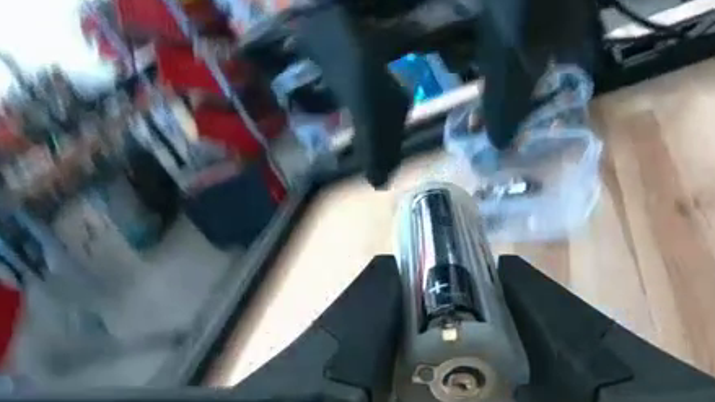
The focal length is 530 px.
Operator: The point at <13, 214> and the point at <150, 243>: which one is nearer to the camera? Reply in plain English.
Robot: The point at <13, 214> is nearer the lens.
Operator: What depth does the camera see the point at <505, 279> at? [meters] A rough figure will do. Reply in plain English.
Robot: It's 0.1m away.
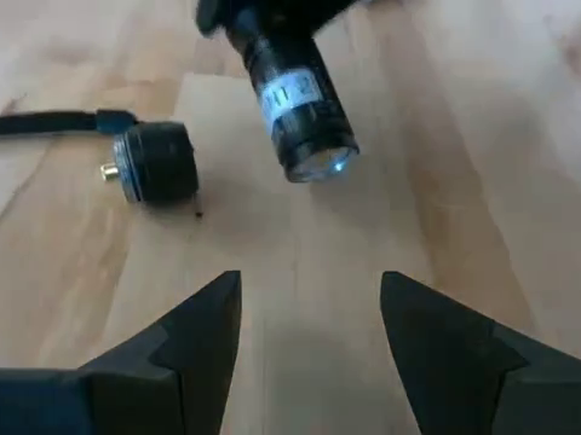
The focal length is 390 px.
Operator: The point at <41, 102> and the point at <249, 372>: which one is nearer to the camera? Reply in plain English.
Robot: The point at <249, 372> is nearer the lens.
Operator: What depth does the camera see the point at <174, 45> at? [meters] A rough figure will do. Reply in plain English.
Robot: It's 0.2m away.
